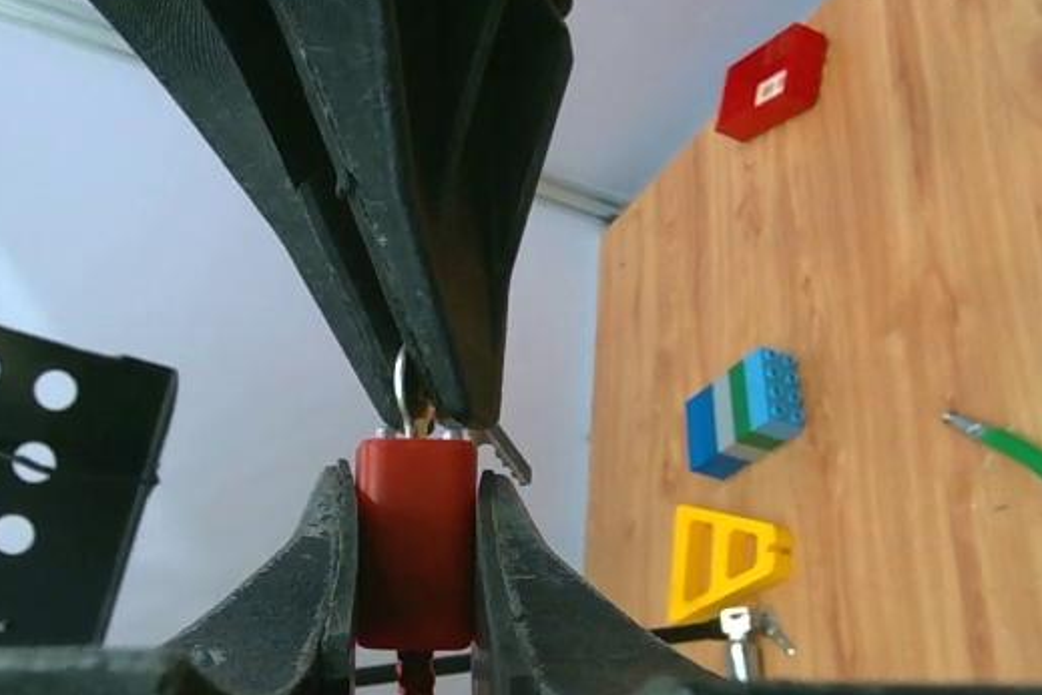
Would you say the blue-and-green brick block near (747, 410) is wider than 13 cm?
no

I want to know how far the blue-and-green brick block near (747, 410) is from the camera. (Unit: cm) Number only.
63.6

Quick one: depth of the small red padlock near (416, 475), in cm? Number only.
12.5

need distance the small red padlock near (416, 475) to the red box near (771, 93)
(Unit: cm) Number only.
72.4

